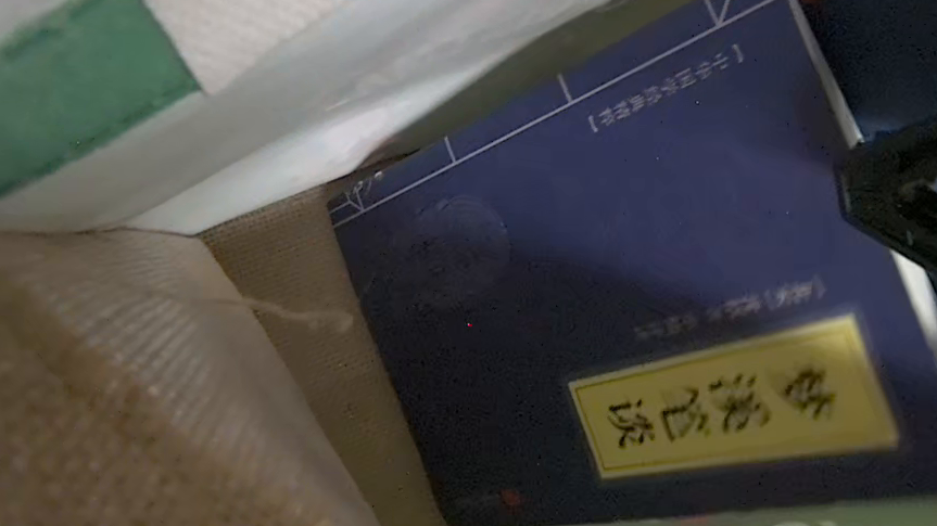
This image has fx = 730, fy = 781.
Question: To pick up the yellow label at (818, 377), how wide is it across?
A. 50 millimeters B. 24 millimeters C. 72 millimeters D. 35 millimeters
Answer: D

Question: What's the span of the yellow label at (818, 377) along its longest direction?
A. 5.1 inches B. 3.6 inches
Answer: B

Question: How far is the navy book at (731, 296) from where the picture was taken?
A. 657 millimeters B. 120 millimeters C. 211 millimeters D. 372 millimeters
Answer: C

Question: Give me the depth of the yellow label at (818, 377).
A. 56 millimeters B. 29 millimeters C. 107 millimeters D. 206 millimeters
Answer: D

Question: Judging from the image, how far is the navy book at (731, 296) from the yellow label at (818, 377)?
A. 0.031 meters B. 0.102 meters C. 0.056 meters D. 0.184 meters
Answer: A

